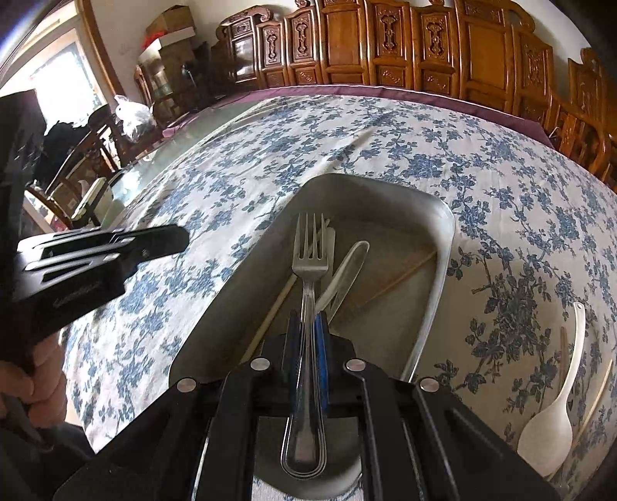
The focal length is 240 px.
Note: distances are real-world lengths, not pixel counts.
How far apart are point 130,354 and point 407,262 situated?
28.9 centimetres

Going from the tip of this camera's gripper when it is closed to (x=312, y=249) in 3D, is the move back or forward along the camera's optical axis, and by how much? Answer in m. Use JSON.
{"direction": "forward", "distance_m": 0.042}

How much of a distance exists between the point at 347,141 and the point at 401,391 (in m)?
0.35

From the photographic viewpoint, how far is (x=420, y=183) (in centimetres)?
24.6

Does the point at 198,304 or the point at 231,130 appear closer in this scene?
the point at 198,304

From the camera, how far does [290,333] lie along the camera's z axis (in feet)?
0.33

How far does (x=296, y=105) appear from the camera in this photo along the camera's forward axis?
479mm

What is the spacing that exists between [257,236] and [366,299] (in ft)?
0.42

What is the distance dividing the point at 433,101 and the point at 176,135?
0.95 meters

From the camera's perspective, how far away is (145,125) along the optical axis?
3.909 ft

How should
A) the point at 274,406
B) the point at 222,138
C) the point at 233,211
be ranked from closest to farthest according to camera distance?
the point at 274,406
the point at 233,211
the point at 222,138

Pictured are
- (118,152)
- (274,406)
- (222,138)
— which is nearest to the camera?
(274,406)

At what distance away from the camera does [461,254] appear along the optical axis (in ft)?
0.60

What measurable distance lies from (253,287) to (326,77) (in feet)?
4.29

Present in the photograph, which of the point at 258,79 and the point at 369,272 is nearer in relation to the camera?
the point at 369,272

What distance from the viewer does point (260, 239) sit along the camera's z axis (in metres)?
0.16

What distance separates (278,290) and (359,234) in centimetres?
8.7

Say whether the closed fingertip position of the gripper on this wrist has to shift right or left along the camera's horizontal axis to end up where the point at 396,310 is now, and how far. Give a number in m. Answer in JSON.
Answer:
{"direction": "right", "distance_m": 0.066}

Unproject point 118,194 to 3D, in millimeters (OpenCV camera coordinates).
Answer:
(-495, -174, 460)

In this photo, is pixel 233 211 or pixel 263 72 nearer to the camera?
pixel 233 211

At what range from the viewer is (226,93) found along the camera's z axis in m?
1.35

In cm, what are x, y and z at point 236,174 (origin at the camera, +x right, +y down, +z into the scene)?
(-10.7, -13.1, 33.4)

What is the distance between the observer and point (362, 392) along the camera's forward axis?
67mm

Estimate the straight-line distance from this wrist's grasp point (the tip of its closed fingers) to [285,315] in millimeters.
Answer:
57

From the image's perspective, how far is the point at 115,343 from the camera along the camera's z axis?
0.20 meters

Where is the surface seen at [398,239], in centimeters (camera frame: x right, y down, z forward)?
(8.0, -1.8, 19.8)

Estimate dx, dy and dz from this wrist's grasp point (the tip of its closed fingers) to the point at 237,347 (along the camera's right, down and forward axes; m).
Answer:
(-0.053, 0.029, 0.035)
